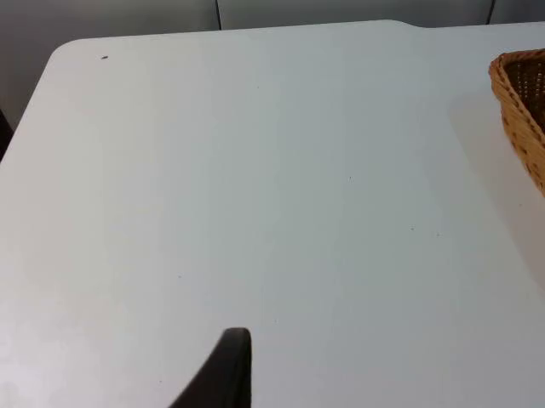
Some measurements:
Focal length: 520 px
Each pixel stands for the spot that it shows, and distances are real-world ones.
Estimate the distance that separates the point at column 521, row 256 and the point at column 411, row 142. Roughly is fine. 17 cm or so.
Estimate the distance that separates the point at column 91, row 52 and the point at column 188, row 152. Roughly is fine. 27 cm or so.
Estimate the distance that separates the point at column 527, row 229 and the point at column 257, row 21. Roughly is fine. 52 cm or so.
